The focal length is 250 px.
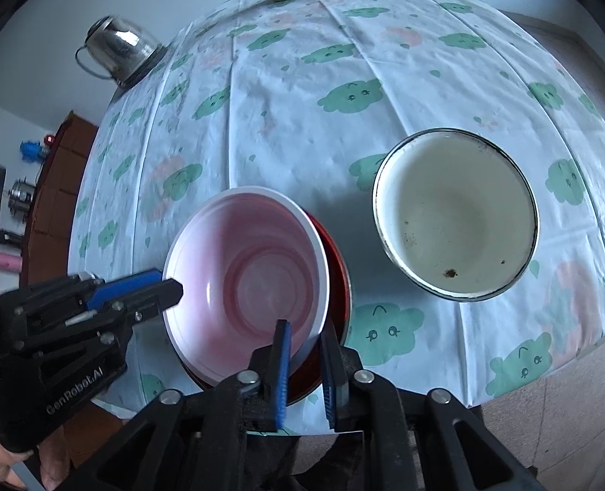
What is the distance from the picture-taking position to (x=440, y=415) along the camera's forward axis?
53mm

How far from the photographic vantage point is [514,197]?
0.12 meters

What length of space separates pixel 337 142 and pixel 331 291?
143 mm

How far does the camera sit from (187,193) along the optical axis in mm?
258

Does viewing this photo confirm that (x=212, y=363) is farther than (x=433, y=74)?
No

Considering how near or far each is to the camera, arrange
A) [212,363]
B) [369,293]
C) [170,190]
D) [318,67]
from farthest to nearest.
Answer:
[170,190] → [318,67] → [369,293] → [212,363]

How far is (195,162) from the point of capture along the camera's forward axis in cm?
26.6

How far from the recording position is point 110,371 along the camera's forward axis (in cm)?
7.3

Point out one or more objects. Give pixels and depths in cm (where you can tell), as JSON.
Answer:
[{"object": "floor", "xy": [546, 423]}, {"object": "cream enamel bowl", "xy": [456, 219], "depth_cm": 16.1}, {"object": "red bowl", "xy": [336, 278], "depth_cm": 12.3}]

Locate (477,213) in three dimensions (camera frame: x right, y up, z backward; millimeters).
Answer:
(129, 26, -154)

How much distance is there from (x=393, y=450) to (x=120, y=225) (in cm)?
39.7

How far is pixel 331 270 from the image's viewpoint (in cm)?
12.5

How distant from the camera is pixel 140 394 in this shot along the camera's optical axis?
0.744 ft

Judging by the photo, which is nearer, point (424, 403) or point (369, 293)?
point (424, 403)

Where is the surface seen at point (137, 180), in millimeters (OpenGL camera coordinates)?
(-243, 100, -310)

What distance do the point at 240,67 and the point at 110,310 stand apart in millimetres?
352

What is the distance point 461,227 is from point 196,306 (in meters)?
0.20

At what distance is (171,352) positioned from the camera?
220 mm
